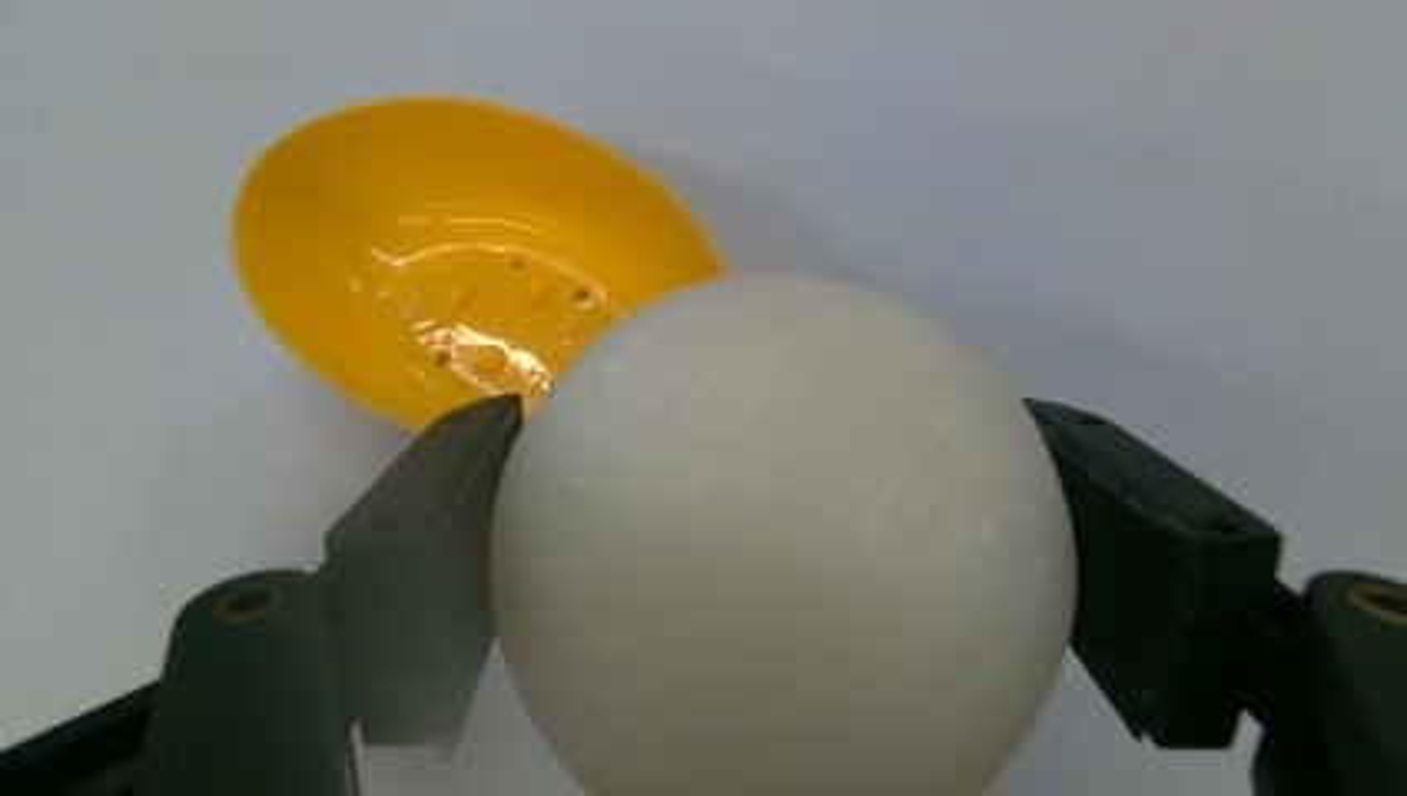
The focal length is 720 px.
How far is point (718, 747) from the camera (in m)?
0.071
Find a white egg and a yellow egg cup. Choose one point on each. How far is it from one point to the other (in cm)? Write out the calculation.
White egg: pixel (784, 545), depth: about 7.0 cm
Yellow egg cup: pixel (452, 237), depth: about 18.9 cm
Gap across the image: about 9.3 cm
Depth gap = 18.9 - 7.0 = 11.9 cm
Total distance = sqrt(gap across the image^2 + depth gap^2) = sqrt(9.3^2 + 11.9^2) = 15.1 cm
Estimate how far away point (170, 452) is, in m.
0.206
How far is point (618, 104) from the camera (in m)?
0.234
